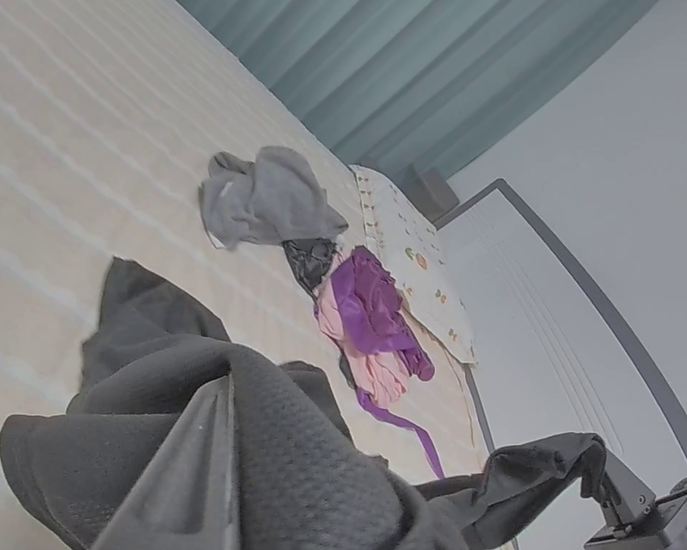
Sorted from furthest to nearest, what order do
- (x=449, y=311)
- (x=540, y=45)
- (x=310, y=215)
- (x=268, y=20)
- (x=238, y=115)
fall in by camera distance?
(x=540, y=45)
(x=268, y=20)
(x=449, y=311)
(x=238, y=115)
(x=310, y=215)

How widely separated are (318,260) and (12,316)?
0.492 m

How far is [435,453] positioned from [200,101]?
83.0 cm

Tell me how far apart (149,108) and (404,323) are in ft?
1.818

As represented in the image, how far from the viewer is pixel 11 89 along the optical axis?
27.5cm

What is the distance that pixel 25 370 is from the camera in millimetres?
209

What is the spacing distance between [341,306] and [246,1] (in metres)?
1.370

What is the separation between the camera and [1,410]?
183mm

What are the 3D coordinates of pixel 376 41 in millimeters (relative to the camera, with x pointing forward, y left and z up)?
(1405, -183, 963)

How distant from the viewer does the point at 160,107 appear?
0.532 metres

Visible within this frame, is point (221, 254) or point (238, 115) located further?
point (238, 115)

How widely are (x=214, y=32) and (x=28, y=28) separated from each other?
3.920ft

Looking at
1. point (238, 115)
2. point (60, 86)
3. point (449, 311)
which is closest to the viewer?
point (60, 86)

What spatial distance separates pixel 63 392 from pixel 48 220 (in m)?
0.162

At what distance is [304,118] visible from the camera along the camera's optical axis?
5.236ft

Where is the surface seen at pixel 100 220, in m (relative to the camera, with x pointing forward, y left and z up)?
(0.329, 0.248, 0.049)

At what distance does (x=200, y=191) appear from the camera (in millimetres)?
511

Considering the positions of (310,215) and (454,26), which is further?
(454,26)

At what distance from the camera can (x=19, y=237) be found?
241mm

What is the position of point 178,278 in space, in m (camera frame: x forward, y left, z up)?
(0.393, 0.182, -0.008)

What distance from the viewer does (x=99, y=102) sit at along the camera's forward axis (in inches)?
15.85

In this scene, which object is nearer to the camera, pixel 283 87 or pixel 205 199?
pixel 205 199

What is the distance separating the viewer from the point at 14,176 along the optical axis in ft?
0.830
